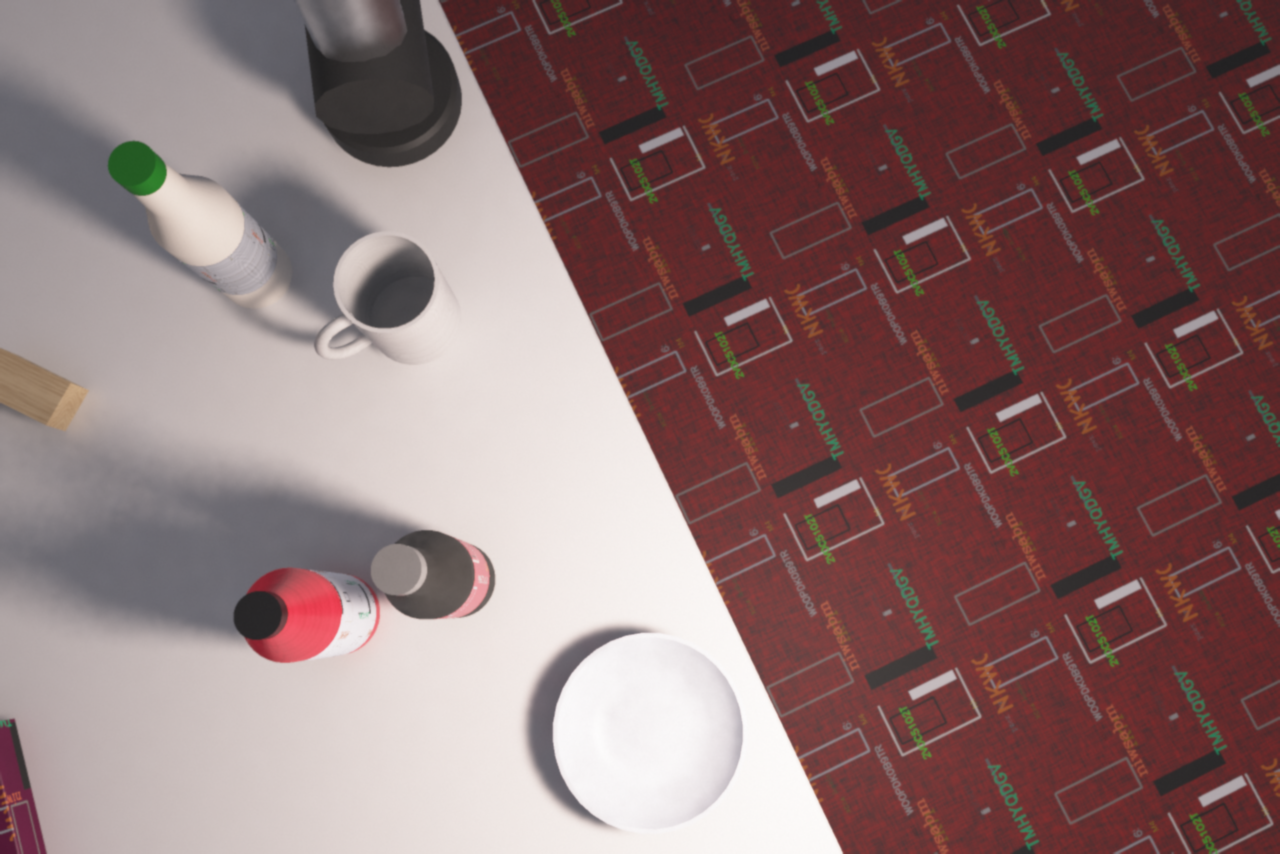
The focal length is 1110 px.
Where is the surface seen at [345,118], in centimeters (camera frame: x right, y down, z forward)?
(-22.8, -23.8, 85.6)

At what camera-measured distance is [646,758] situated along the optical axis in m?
0.856

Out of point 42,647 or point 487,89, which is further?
point 487,89

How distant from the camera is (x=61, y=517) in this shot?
0.888m

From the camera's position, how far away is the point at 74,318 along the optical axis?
915 mm

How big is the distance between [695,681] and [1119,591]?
869 millimetres

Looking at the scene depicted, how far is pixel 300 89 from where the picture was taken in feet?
3.112

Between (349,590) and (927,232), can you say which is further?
(927,232)

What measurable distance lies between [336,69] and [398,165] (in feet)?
0.428

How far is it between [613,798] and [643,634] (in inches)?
4.95

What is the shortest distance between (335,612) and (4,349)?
1.265ft

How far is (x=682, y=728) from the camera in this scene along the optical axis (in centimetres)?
86.0

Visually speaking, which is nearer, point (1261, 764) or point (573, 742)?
point (573, 742)

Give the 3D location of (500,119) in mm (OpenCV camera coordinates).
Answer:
(-200, -442, 1593)

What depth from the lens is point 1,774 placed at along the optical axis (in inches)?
32.36

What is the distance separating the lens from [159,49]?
954 millimetres

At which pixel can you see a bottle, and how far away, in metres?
[307,615], 0.720 metres

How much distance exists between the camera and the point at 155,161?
69.4cm
